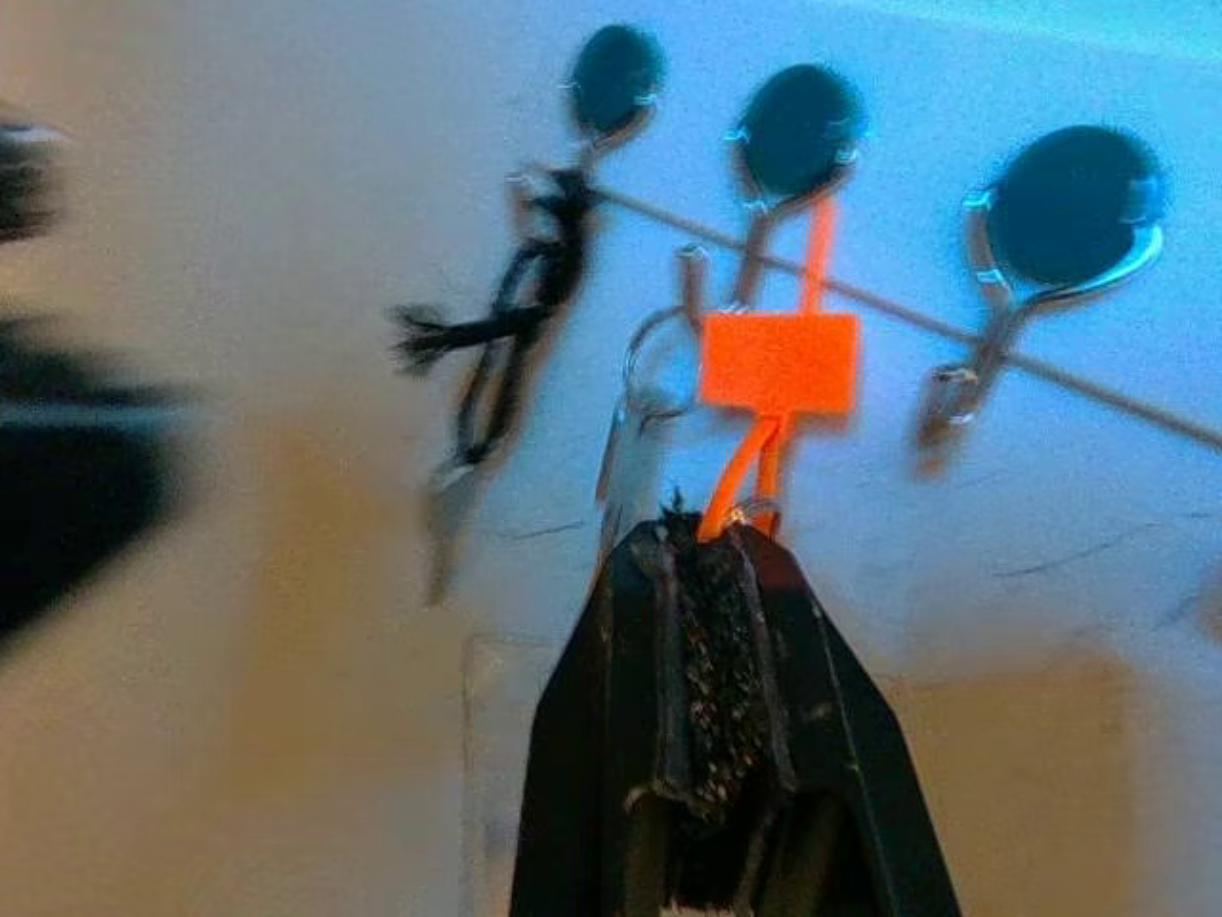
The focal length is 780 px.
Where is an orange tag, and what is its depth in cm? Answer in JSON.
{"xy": [783, 363], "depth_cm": 11.6}
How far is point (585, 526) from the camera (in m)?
0.15
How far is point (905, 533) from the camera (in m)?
0.11
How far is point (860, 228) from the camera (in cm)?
11.7
